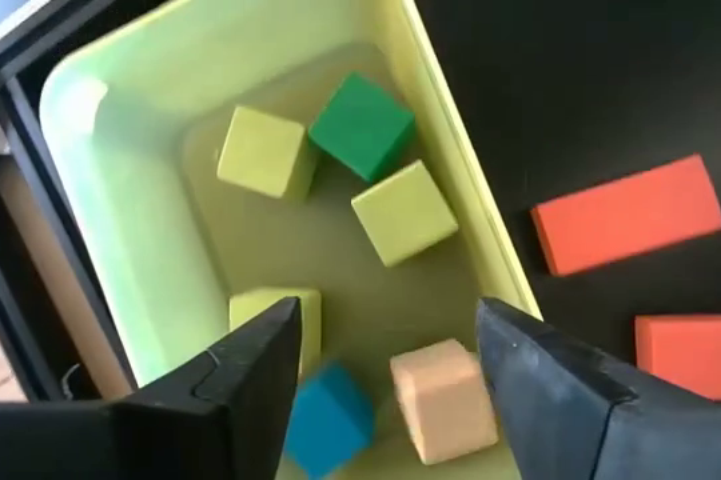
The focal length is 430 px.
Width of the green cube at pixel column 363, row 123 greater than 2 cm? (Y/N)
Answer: Y
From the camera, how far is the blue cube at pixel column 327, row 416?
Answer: The camera is 15.9 cm from the blue cube at pixel column 327, row 416.
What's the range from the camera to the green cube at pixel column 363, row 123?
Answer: About 15.6 cm from the camera.
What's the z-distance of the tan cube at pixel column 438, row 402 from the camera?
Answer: 14.6 cm or so.
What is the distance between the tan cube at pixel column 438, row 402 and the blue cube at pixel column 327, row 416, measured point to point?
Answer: Just about 4.2 cm.
